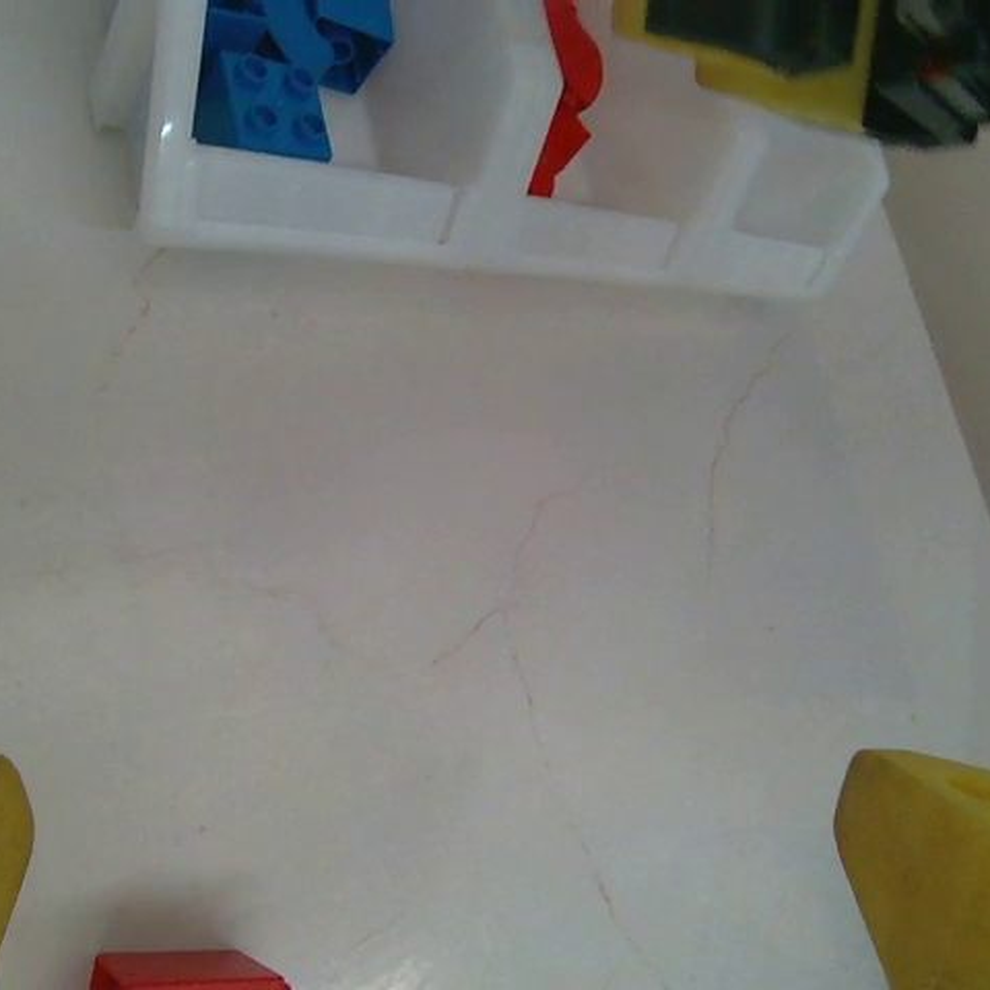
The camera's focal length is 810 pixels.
> fingertips past the blue brick located at (258, 104) after moving the gripper 30 centimeters forward?
A. Yes B. No
A.
> Which lateral direction increases the gripper's distance from the blue brick located at (258, 104)?
A. right B. left
A.
